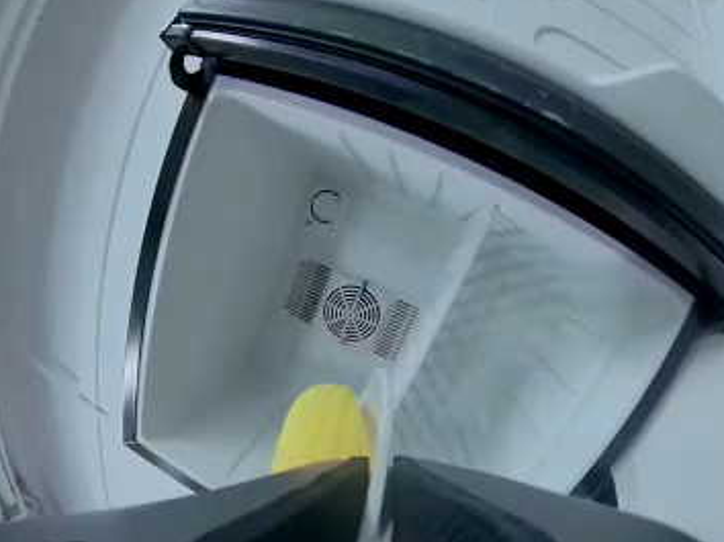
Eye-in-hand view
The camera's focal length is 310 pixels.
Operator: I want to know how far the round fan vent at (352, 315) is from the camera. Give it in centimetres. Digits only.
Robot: 43.0
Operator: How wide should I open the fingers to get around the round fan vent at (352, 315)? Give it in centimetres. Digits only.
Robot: 7.9
